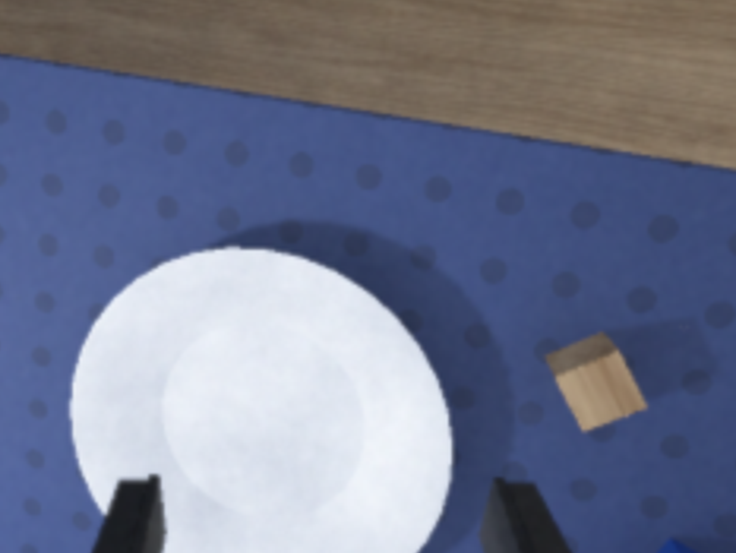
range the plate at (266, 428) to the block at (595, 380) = 15.4 cm
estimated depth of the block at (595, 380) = 27.5 cm
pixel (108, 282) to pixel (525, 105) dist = 71.2 cm
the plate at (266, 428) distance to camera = 31.9 cm
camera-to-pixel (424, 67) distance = 89.6 cm
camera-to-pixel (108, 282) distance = 31.5 cm
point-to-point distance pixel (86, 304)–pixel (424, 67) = 68.7 cm
